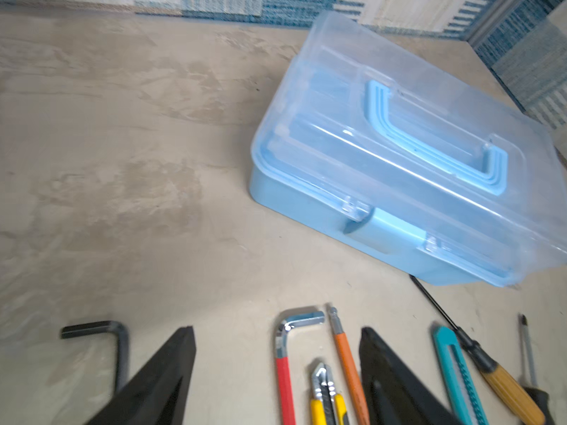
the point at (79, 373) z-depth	17.1 cm
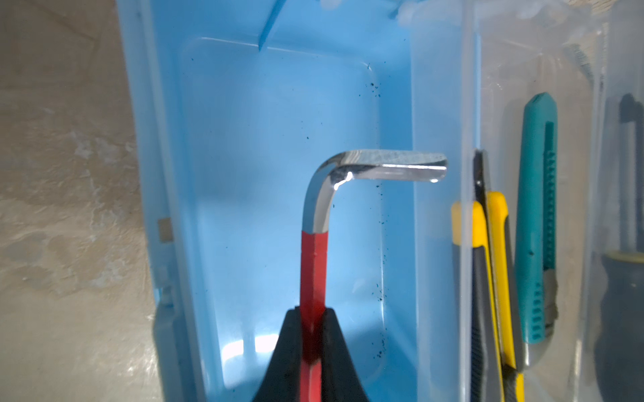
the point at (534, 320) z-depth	14.1 cm
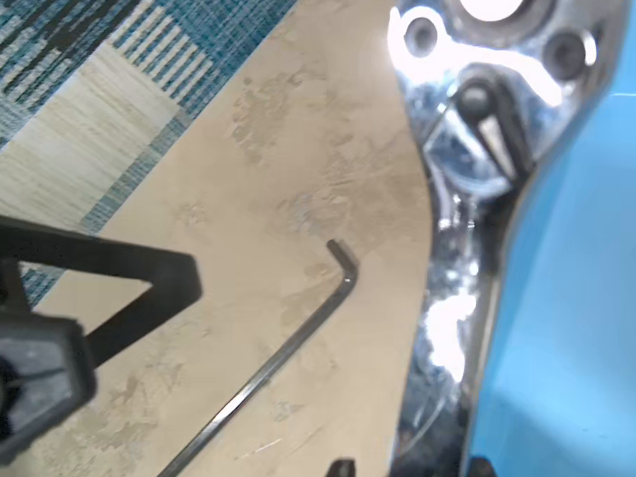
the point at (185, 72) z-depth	65.2 cm
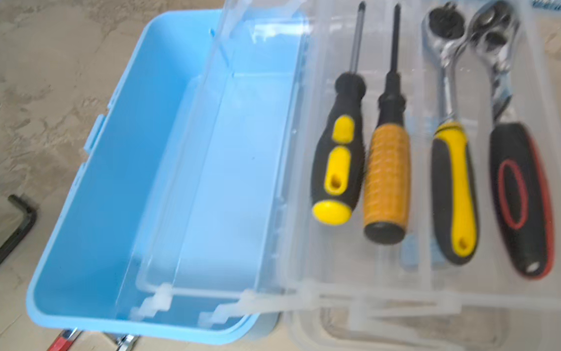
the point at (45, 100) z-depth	46.0 cm
